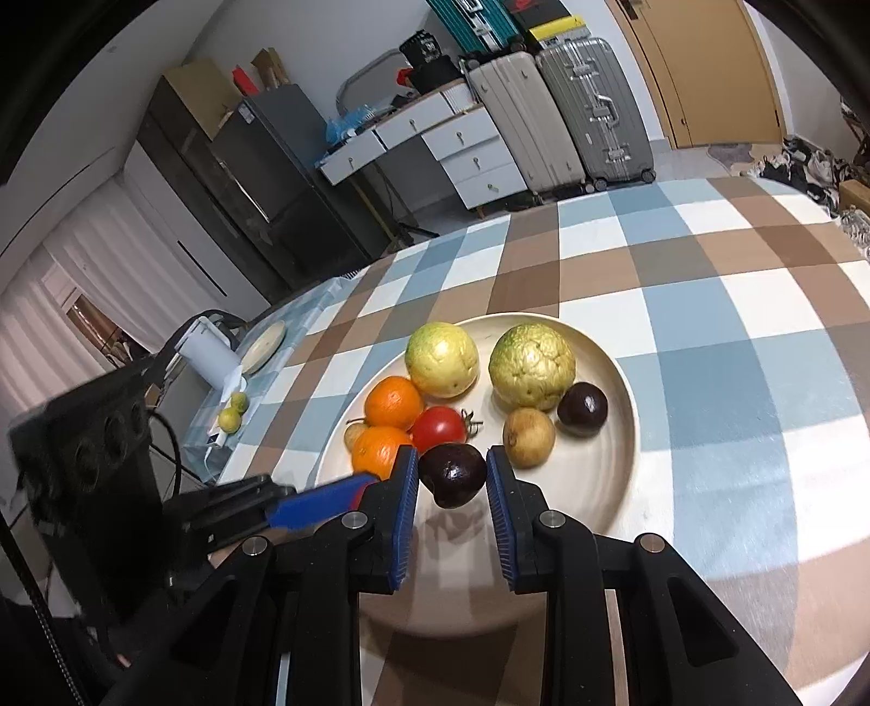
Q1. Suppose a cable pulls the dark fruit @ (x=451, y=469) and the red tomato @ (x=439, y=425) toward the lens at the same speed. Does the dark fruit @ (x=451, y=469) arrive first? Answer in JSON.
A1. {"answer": "yes"}

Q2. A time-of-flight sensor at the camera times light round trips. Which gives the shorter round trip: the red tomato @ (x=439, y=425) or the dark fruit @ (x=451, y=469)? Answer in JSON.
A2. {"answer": "the dark fruit"}

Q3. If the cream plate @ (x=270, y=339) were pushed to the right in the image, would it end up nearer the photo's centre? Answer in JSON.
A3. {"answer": "yes"}

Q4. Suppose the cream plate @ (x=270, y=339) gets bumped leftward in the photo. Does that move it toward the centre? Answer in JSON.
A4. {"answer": "no"}

